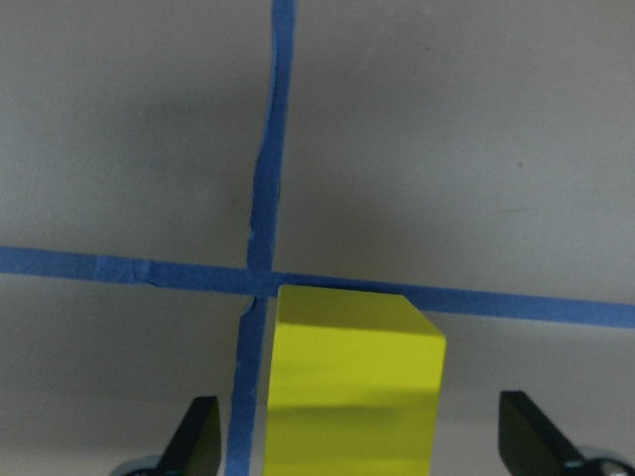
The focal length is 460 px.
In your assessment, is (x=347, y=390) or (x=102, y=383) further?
(x=102, y=383)

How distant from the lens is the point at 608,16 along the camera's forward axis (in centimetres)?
17.9

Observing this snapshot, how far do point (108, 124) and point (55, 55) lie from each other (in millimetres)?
31

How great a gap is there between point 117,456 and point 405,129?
6.84 inches

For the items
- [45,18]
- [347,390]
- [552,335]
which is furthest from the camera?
[552,335]

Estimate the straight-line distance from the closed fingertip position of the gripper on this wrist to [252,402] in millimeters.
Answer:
48

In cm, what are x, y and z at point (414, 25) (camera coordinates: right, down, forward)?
(3.6, -8.1, 17.4)

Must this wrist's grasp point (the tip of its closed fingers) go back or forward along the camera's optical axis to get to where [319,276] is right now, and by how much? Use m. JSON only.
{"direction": "forward", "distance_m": 0.022}

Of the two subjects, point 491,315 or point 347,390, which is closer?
point 347,390

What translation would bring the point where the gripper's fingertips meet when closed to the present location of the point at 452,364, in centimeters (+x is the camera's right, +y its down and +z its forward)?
(4.2, -0.6, 3.0)

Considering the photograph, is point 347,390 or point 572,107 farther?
point 572,107

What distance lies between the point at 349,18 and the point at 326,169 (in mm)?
57

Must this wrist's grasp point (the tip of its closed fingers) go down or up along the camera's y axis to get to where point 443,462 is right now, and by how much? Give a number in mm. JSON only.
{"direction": "down", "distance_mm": 37}

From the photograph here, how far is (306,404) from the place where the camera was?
0.435 feet

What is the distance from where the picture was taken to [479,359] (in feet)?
0.625

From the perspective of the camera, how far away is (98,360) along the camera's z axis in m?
0.180

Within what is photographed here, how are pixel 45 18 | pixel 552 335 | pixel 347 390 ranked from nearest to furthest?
1. pixel 347 390
2. pixel 45 18
3. pixel 552 335

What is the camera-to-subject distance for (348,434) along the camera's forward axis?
0.134 meters

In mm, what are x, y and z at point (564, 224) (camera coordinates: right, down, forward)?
(99, -6, 187)

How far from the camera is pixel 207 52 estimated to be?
0.560 feet

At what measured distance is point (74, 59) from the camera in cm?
16.8

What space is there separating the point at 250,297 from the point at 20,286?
87 millimetres

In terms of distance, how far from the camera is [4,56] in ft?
0.545

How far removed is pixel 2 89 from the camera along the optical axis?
16.7 centimetres

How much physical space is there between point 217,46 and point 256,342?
11.4cm

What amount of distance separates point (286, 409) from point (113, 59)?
0.452 ft

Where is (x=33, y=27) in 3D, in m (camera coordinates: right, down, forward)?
(-0.104, -0.077, 0.166)
